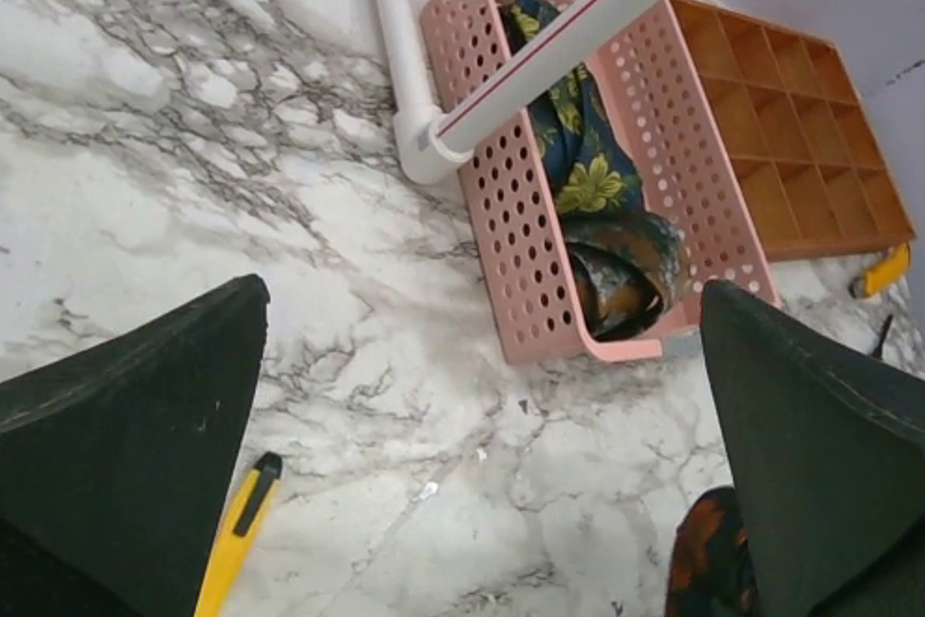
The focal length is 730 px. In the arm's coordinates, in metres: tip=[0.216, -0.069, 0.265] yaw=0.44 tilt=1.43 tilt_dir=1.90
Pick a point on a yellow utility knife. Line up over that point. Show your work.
Yellow utility knife: at (250, 506)
Where the gripper would land: (162, 470)
Offset right in the picture ≈ 0.039 m
Offset up in the picture ≈ -0.014 m
Picture right, in the arm's axes = (cos(yaw), sin(yaw)) = (cos(0.44), sin(0.44)) = (0.905, 0.426)
Picture up, in the arm's axes = (-sin(yaw), cos(yaw)) = (-0.426, 0.905)
Move = offset right × picture right + offset up × picture up = 0.039 × (0.905, 0.426) + (-0.014) × (-0.426, 0.905) = (0.041, 0.004) m
Goal = tip + move = (0.216, -0.069) + (0.041, 0.004) = (0.257, -0.065) m
Distance to move = √(0.041² + 0.004²) = 0.041 m
Lined up to begin with (within 0.02 m)? 0.041 ≥ 0.02, so no
